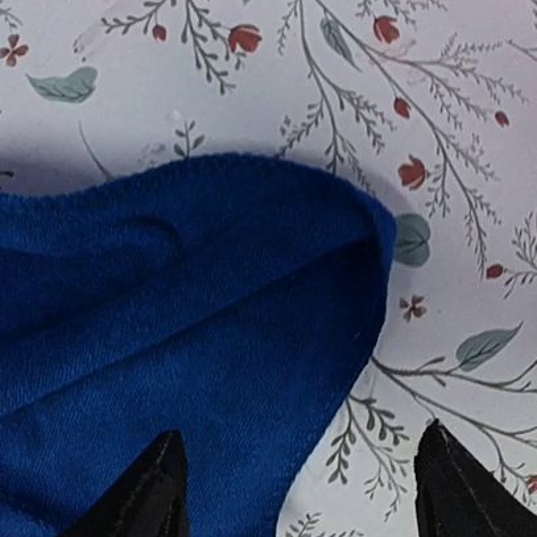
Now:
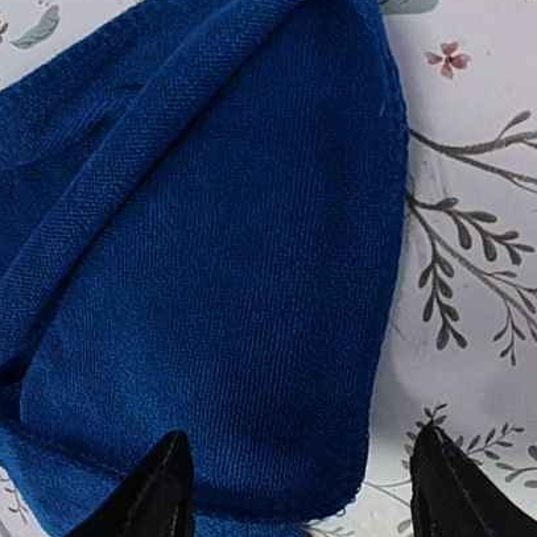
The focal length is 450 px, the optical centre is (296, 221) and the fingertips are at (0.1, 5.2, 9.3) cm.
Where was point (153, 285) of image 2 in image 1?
[147, 410]
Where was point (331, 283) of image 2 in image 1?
[280, 437]
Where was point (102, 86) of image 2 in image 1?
[132, 210]
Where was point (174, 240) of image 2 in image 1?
[176, 385]
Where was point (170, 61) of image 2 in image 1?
[219, 248]
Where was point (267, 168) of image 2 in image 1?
[264, 353]
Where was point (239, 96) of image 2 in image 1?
[264, 294]
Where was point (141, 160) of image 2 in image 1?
[174, 328]
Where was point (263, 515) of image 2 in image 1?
out of view
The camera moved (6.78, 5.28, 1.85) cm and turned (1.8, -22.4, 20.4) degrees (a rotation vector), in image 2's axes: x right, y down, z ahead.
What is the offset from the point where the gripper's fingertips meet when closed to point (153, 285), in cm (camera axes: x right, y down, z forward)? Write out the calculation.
Same point in image 1: (147, 410)
Lens distortion: large, but it mostly cancels out here
Corrected for the turn = (147, 410) rotated by (-1.8, 22.4, -20.4) degrees = (400, 431)
Disparity in x = 400 - 153 = 247 px
Pixels from centre = 400 - 296 = 104 px
Depth = (focal length × move right - pixels from centre × move ahead) / disparity = (450 × 6.78 - 104 × 1.85) / 247 = (3051 - 192.4) / 247 = 2858.6 / 247 = 11.6 cm
Right of the camera = (x - centre x) × depth / focal length = (153 - 296) × 11.6 / 450 = -3.7 cm
Down from the camera = (y - centre y) × depth / focal length = (285 - 221) × 11.6 / 450 = 1.6 cm
From the fingertips = (right, down, depth) - fingertips = (-3.7, 1.6, 11.6) - (0.1, 5.2, 9.3) = (-3.8, -3.6, 2.3) cm
Between the fingers? no
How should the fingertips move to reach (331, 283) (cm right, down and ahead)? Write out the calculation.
Same point in image 1: (280, 437)
Lens distortion: large, but it mostly cancels out here
Corrected for the turn = (280, 437) rotated by (-1.8, 22.4, -20.4) degrees = (553, 435)
Disparity in x = 553 - 331 = 222 px
Pixels from centre = 553 - 296 = 257 px
Depth = (focal length × move right - pixels from centre × move ahead) / disparity = (450 × 6.78 - 257 × 1.85) / 222 = (3051 - 475.45) / 222 = 2575.55 / 222 = 11.6 cm
Right of the camera = (x - centre x) × depth / focal length = (331 - 296) × 11.6 / 450 = 0.9 cm
Down from the camera = (y - centre y) × depth / focal length = (283 - 221) × 11.6 / 450 = 1.6 cm
From the fingertips = (right, down, depth) - fingertips = (0.9, 1.6, 11.6) - (0.1, 5.2, 9.3) = (0.8, -3.6, 2.3) cm
Between the fingers? no
